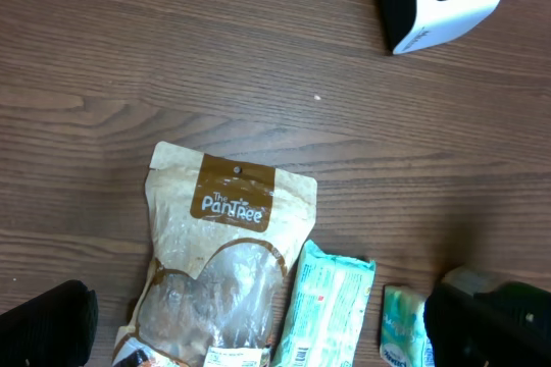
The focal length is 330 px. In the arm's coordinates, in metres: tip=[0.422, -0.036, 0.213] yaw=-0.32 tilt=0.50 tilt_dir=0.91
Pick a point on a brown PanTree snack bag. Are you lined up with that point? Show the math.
Brown PanTree snack bag: pixel (232, 208)
Where the gripper would land: (207, 226)
Offset right in the picture ≈ 0.020 m
Offset up in the picture ≈ 0.015 m
Picture right, in the arm's axes = (cos(yaw), sin(yaw)) = (cos(-0.32), sin(-0.32)) = (0.949, -0.315)
Picture up, in the arm's axes = (-sin(yaw), cos(yaw)) = (0.315, 0.949)
Move = offset right · picture right + offset up · picture up = 0.020 · (0.949, -0.315) + 0.015 · (0.315, 0.949) = (0.024, 0.008) m
New position = tip + move = (0.422, -0.036) + (0.024, 0.008) = (0.446, -0.028) m
Length of the move = √(0.024² + 0.008²) = 0.025 m
Lined up (within 0.02 m)? 0.025 ≥ 0.02, so no
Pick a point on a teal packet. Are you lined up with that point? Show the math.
Teal packet: pixel (334, 281)
Where the gripper would land: (207, 226)
Offset right in the picture ≈ 0.116 m
Offset up in the picture ≈ -0.052 m
Picture right, in the arm's axes = (cos(yaw), sin(yaw)) = (cos(-0.32), sin(-0.32)) = (0.949, -0.315)
Picture up, in the arm's axes = (-sin(yaw), cos(yaw)) = (0.315, 0.949)
Move = offset right · picture right + offset up · picture up = 0.116 · (0.949, -0.315) + (-0.052) · (0.315, 0.949) = (0.094, -0.086) m
New position = tip + move = (0.422, -0.036) + (0.094, -0.086) = (0.516, -0.122) m
Length of the move = √(0.094² + (-0.086)²) = 0.127 m
Lined up (within 0.02 m)? 0.127 ≥ 0.02, so no
